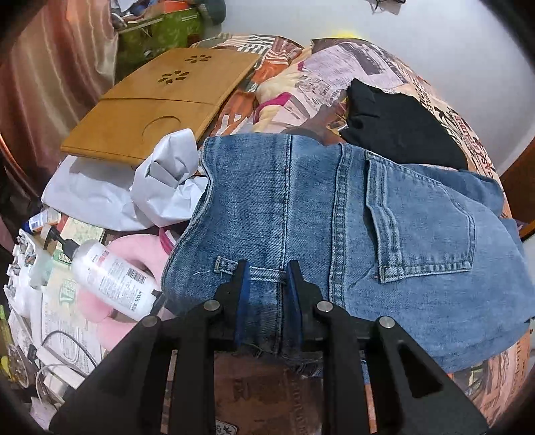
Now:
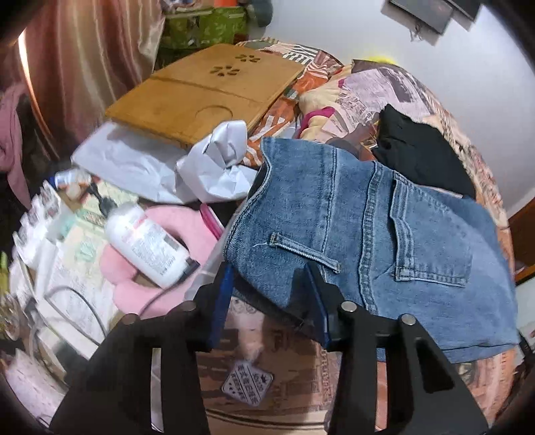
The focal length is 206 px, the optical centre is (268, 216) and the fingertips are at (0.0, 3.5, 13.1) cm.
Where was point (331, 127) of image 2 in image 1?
[285, 116]
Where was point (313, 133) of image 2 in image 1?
[262, 127]
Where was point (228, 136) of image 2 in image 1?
[172, 150]
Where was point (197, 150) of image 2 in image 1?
[140, 173]
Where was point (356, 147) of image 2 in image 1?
[319, 133]
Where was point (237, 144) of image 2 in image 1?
[185, 156]
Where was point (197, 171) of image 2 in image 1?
[145, 195]
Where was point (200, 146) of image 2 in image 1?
[143, 168]
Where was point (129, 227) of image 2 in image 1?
[92, 267]
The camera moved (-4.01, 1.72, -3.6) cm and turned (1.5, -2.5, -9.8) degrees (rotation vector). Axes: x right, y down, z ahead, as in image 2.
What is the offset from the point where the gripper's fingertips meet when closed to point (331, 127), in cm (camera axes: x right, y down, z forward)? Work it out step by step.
Same point in image 1: (285, 116)
Lens distortion: too large to triangulate
Estimated depth: about 26.4 cm
Right of the camera: about 9.0 cm
Down from the camera: about -12.5 cm
Offset = (right, down, depth) - fingertips = (9.0, -12.5, 26.4) - (0.0, 3.5, 13.1) = (9.0, -16.0, 13.3) cm
Between the fingers? no
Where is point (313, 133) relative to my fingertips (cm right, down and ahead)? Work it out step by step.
Same point in image 1: (262, 127)
Lens distortion: too large to triangulate
Estimated depth: about 25.0 cm
Right of the camera: about 5.9 cm
Down from the camera: about -10.9 cm
Offset = (right, down, depth) - fingertips = (5.9, -10.9, 25.0) - (0.0, 3.5, 13.1) = (5.9, -14.4, 11.9) cm
Between the fingers? no
